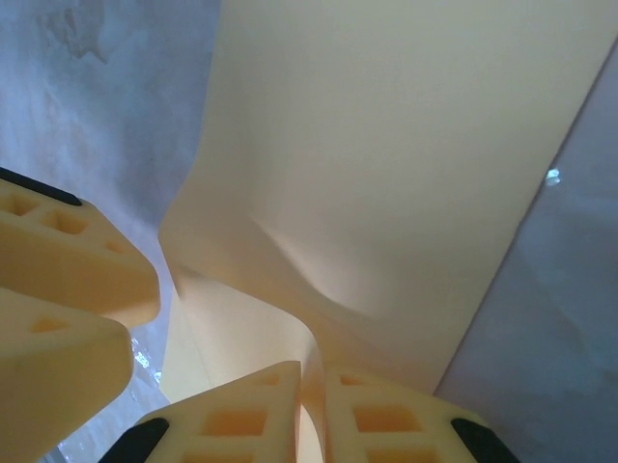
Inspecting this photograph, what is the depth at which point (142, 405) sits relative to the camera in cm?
17.4

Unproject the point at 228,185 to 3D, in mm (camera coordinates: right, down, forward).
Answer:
(-25, -15, 117)

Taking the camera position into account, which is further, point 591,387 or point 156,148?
point 156,148

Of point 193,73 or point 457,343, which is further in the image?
point 193,73

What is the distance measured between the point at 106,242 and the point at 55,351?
0.124ft

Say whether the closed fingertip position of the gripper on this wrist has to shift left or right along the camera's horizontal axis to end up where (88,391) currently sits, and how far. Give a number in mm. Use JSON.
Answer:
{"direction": "left", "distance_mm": 44}

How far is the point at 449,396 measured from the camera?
82mm

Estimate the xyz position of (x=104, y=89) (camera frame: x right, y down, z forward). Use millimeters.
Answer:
(-85, -61, 156)

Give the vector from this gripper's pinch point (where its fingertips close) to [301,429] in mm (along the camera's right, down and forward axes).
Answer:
(-3, 21, 16)

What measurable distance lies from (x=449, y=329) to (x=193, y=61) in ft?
0.354

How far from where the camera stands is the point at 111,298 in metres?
0.093

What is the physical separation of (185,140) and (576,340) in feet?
0.391

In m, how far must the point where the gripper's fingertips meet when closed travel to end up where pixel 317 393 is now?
0.011

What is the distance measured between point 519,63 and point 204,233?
3.93 inches

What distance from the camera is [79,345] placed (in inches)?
2.70

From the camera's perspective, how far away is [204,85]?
4.65 inches

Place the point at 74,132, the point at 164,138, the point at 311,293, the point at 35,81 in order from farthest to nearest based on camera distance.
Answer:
the point at 35,81
the point at 74,132
the point at 164,138
the point at 311,293

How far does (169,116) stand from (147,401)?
0.412 ft

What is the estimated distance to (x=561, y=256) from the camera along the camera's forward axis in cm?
6.6

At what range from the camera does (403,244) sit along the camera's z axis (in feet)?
0.277

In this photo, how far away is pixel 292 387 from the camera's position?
0.076m

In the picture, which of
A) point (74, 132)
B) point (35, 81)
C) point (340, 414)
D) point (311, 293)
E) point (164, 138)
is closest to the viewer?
point (340, 414)

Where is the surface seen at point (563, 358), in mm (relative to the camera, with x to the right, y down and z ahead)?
(46, 22, 68)

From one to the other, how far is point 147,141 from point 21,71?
132 mm

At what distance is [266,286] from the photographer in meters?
0.113

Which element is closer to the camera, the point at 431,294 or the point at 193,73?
the point at 431,294

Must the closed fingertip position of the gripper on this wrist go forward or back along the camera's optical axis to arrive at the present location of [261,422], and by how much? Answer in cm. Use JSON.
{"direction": "back", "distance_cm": 2.3}
